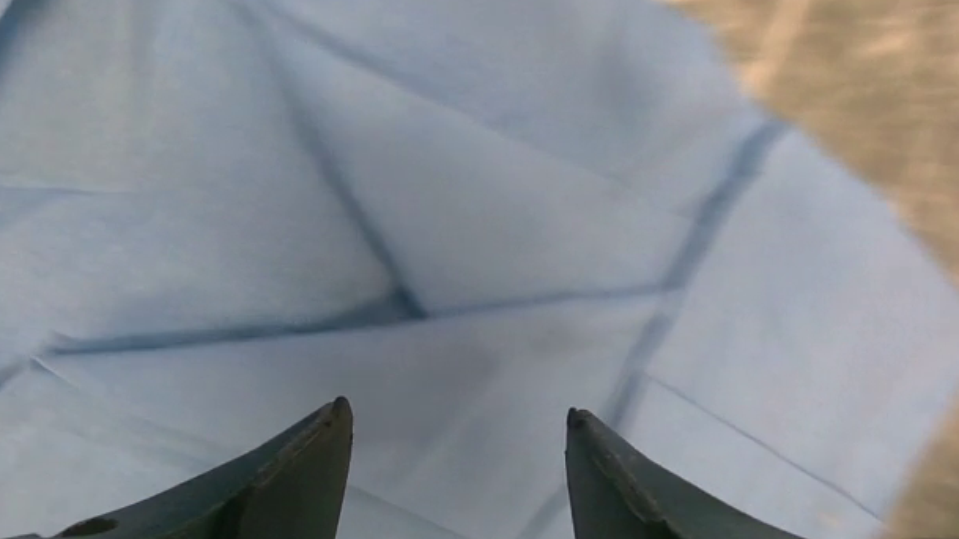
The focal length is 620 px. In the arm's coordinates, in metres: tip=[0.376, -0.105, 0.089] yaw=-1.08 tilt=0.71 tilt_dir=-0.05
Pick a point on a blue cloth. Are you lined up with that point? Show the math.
Blue cloth: at (474, 200)
Spot straight below the gripper: (377, 339)
Offset right in the picture ≈ 0.035 m
Offset up in the picture ≈ 0.047 m
Picture right, in the arm's axes = (cos(yaw), sin(yaw)) = (cos(-1.08), sin(-1.08)) = (0.471, -0.882)
Picture up, in the arm's axes = (-sin(yaw), cos(yaw)) = (0.882, 0.471)
Move = offset right * picture right + offset up * picture up = 0.035 * (0.471, -0.882) + 0.047 * (0.882, 0.471) = (0.058, -0.009) m
Goal = tip + move = (0.376, -0.105) + (0.058, -0.009) = (0.434, -0.114) m
Length of the move = sqrt(0.058^2 + (-0.009)^2) = 0.059 m
Lined up (within 0.02 m)? 0.059 >= 0.02, so no
